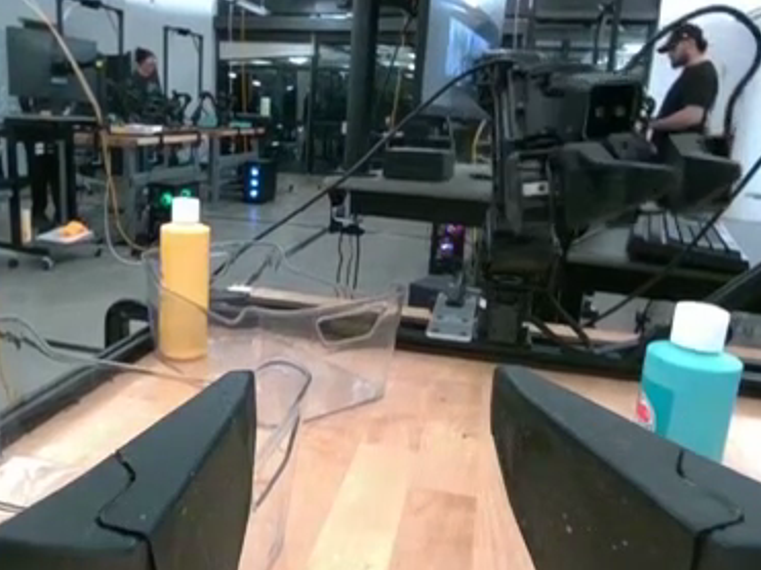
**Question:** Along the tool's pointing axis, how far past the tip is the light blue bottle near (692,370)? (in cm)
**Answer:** 23.1 cm

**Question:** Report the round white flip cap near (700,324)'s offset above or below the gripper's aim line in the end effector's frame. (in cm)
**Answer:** down: 9.9 cm

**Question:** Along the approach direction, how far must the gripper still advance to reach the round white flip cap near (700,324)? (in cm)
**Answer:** 24.4 cm

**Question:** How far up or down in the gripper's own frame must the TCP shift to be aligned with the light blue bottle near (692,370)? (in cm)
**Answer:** down: 12.0 cm

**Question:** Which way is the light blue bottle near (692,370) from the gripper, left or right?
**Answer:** right

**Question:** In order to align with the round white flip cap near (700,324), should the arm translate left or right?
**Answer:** right

